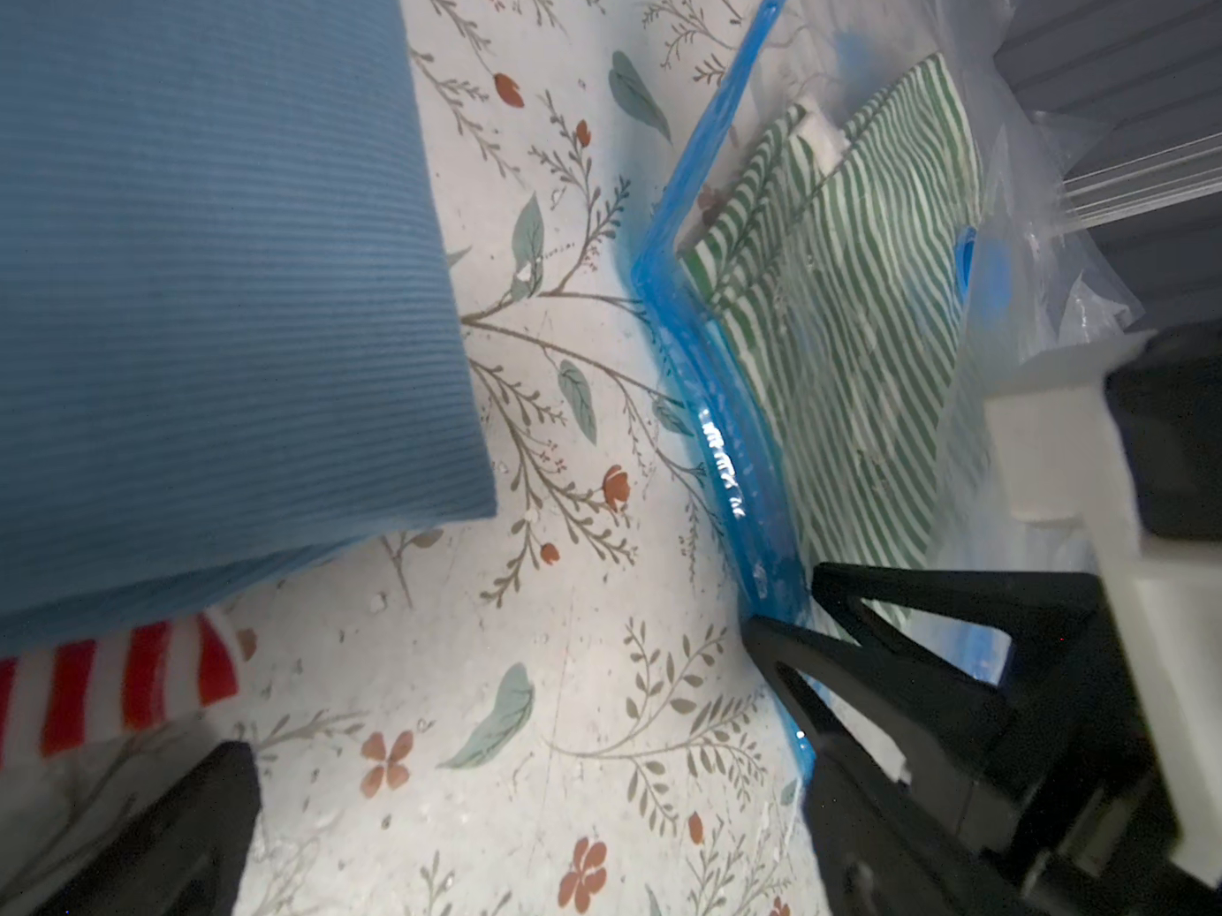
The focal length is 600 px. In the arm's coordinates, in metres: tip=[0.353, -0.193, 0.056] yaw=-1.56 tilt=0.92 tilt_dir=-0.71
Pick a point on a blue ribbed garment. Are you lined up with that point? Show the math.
Blue ribbed garment: pixel (73, 361)
Spot straight below the gripper: (409, 717)
Offset right in the picture ≈ -0.063 m
Offset up in the picture ≈ 0.052 m
Picture right, in the arm's axes = (cos(yaw), sin(yaw)) = (cos(-1.56), sin(-1.56)) = (0.011, -1.000)
Picture up, in the arm's axes = (-sin(yaw), cos(yaw)) = (1.000, 0.011)
Move = offset right × picture right + offset up × picture up = -0.063 × (0.011, -1.000) + 0.052 × (1.000, 0.011) = (0.051, 0.064) m
Target = tip + move = (0.353, -0.193) + (0.051, 0.064) = (0.404, -0.129) m
Length of the move = √(0.051² + 0.064²) = 0.082 m
Lined up (within 0.02 m)? 0.082 ≥ 0.02, so no
